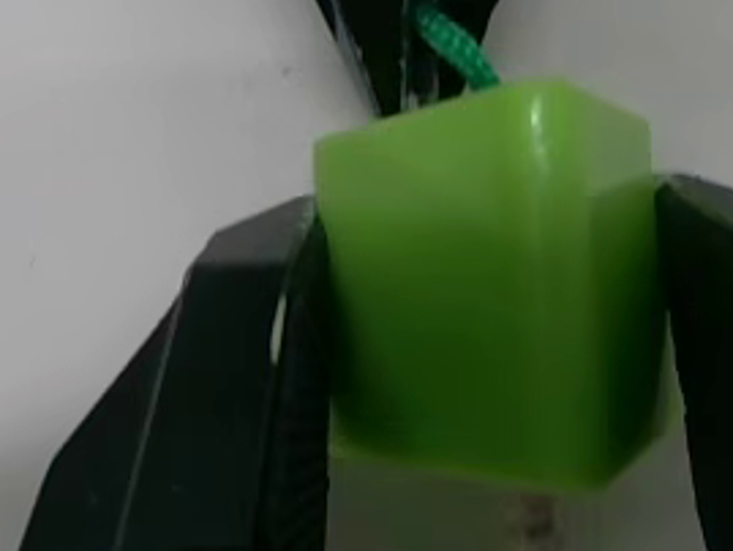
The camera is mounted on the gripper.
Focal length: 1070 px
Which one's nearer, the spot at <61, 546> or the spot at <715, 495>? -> The spot at <61, 546>
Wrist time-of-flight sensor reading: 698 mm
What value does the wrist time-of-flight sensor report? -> The wrist time-of-flight sensor reports 698 mm.
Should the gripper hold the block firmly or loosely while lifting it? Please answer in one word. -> Firmly
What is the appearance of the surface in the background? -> A plain, pale grey surface
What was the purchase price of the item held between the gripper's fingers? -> The price of the item cannot be determined from the photo.
